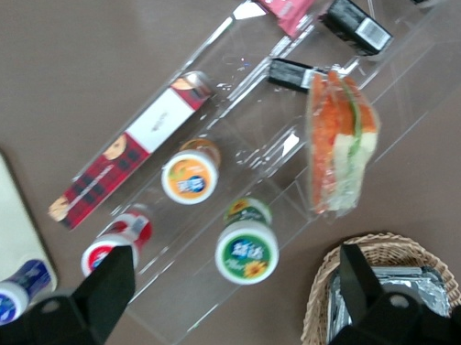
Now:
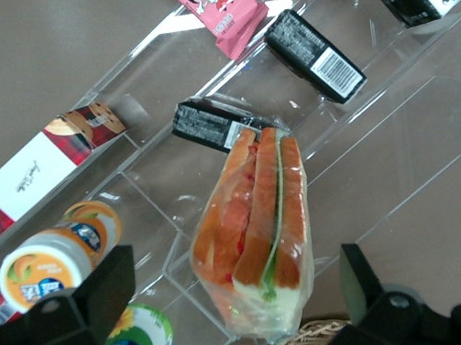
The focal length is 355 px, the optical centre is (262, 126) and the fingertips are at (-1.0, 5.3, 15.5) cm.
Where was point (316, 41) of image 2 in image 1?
[359, 14]
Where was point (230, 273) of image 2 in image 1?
[336, 132]
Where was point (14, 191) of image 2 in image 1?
[150, 131]
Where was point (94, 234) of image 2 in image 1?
[211, 154]
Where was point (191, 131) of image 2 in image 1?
[280, 77]
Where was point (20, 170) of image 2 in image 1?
[154, 116]
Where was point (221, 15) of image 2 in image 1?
[283, 3]
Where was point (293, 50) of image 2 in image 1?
[344, 20]
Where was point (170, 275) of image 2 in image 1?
[268, 180]
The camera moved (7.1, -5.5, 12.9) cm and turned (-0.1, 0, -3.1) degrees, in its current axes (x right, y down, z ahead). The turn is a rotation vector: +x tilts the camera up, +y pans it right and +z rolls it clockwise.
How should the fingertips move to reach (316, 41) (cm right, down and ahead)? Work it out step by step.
In image 1: (359, 14)
Lens distortion: small
With the camera's turn undone = (359, 14) rotated by (0.1, 0, 3.1) degrees = (365, 19)
Parallax in x = 365 - 316 = 49 px
Pixels from centre = 365 - 262 = 103 px
Depth = (focal length * move right - pixels from centre * move ahead) / parallax = (355 * 7.1 - 103 * 12.9) / 49 = (2520.5 - 1328.7) / 49 = 1191.8 / 49 = 24.3 cm
Right of the camera = (x - centre x) * depth / focal length = (316 - 262) * 24.3 / 355 = 3.7 cm
Down from the camera = (y - centre y) * depth / focal length = (41 - 126) * 24.3 / 355 = -5.8 cm
From the fingertips = (right, down, depth) - fingertips = (3.7, -5.8, 24.3) - (-1.0, 5.3, 15.5) = (4.7, -11.1, 8.8) cm
Between the fingers? no
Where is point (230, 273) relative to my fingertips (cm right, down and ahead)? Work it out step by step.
In image 1: (336, 132)
Lens distortion: small
With the camera's turn undone = (336, 132) rotated by (0.1, 0, 3.1) degrees = (336, 135)
Parallax in y = 135 - 273 = -138 px
Pixels from centre = 135 - 126 = 9 px
Depth = (focal length * move down - pixels from centre * move ahead) / parallax = (355 * (-5.5) - 9 * 12.9) / (-138) = (-1952.5 - 116.1) / (-138) = -2068.6 / (-138) = 15.0 cm
Right of the camera = (x - centre x) * depth / focal length = (230 - 262) * 15.0 / 355 = -1.4 cm
Down from the camera = (y - centre y) * depth / focal length = (273 - 126) * 15.0 / 355 = 6.2 cm
From the fingertips = (right, down, depth) - fingertips = (-1.4, 6.2, 15.0) - (-1.0, 5.3, 15.5) = (-0.4, 0.9, -0.5) cm
Between the fingers? yes
